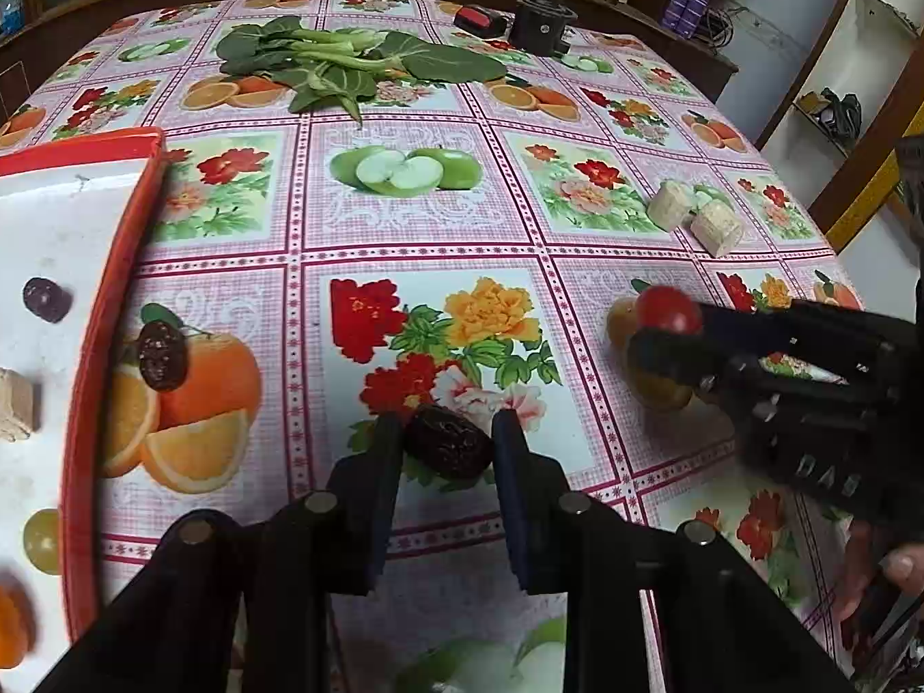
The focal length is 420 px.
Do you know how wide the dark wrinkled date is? 18 mm
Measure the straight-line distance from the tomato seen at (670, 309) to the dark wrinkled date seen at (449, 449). 106 mm
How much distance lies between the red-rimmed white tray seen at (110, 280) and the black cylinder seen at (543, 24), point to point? 458 mm
